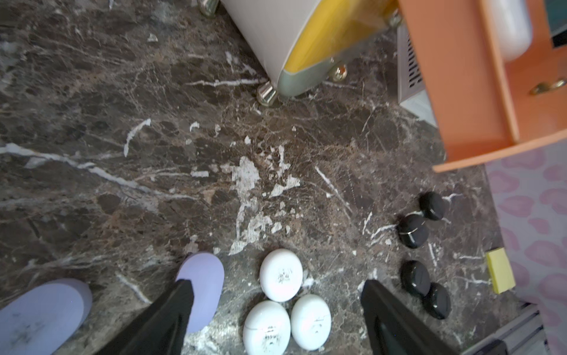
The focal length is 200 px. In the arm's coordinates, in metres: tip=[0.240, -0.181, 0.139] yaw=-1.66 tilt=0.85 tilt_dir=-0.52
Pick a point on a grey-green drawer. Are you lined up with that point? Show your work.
Grey-green drawer: pixel (291, 83)
Where the gripper would land if it went straight down: (223, 261)
Offset right in the picture ≈ 0.036 m
Offset up in the picture ≈ 0.156 m
Picture right, in the arm's axes = (cos(yaw), sin(yaw)) = (cos(-1.66), sin(-1.66)) = (-0.089, -0.996)
Picture up, in the arm's axes = (-sin(yaw), cos(yaw)) = (0.996, -0.089)
Move = offset right * picture right + offset up * picture up = 0.036 * (-0.089, -0.996) + 0.156 * (0.996, -0.089) = (0.152, -0.050) m
Goal = tip + move = (0.240, -0.181) + (0.152, -0.050) = (0.392, -0.231) m
Length of the move = sqrt(0.152^2 + (-0.050)^2) = 0.160 m
Lined up (within 0.02 m)? 0.160 >= 0.02, so no
